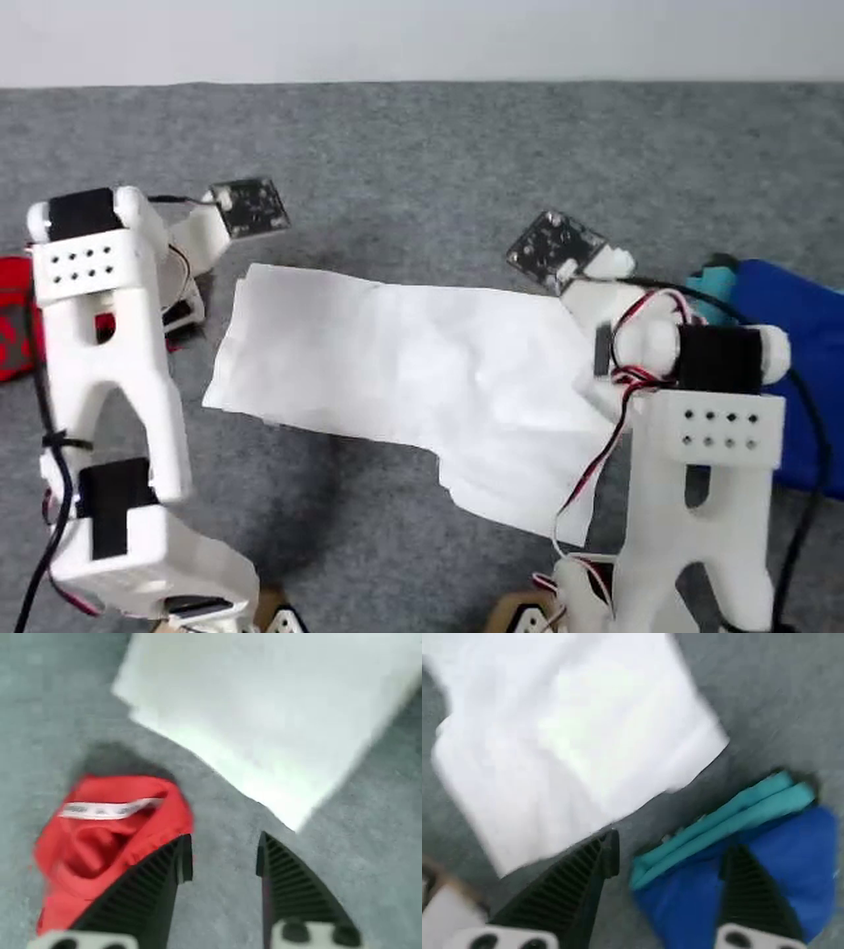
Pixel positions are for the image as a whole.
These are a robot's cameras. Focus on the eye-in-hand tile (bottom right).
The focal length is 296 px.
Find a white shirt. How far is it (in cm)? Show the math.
Pixel: (567, 745)
Edges: (436, 771), (676, 645)
Size in pixels = √((676 − 436)² + (771 − 645)²) = 271 px
Physical size ≈ 20.6 cm
Depth = focal length × physical size / size in pixels = 296 × 20.6 / 271 = 22.5 cm
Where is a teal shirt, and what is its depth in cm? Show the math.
Pixel: (725, 820)
Edges: (631, 868), (806, 783)
Size in pixels = √((806 − 631)² + (868 − 783)²) = 195 px
Physical size ≈ 16.6 cm
Depth = focal length × physical size / size in pixels = 296 × 16.6 / 195 = 25.2 cm
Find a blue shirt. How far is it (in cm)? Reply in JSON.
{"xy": [805, 870], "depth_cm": 25.9}
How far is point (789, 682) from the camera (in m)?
0.275
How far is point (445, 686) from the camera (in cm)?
20.6
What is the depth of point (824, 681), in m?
0.285
